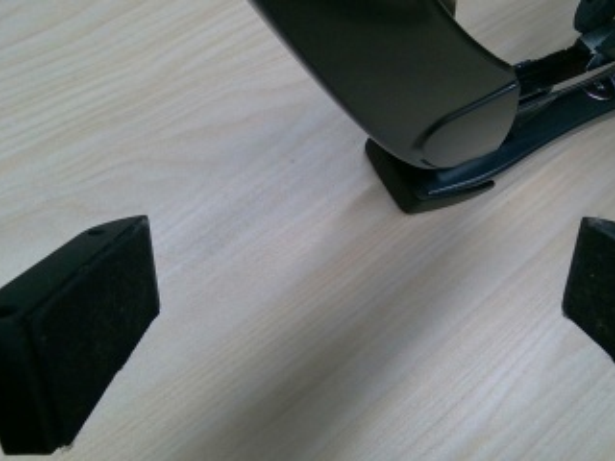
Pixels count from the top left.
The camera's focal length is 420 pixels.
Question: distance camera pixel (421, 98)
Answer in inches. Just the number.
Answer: 4.2

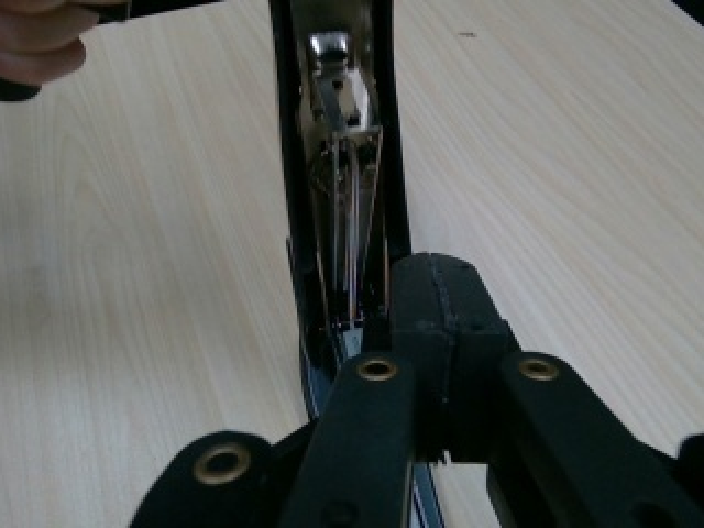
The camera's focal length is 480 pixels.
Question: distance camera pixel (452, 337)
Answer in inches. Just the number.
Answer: 3.2

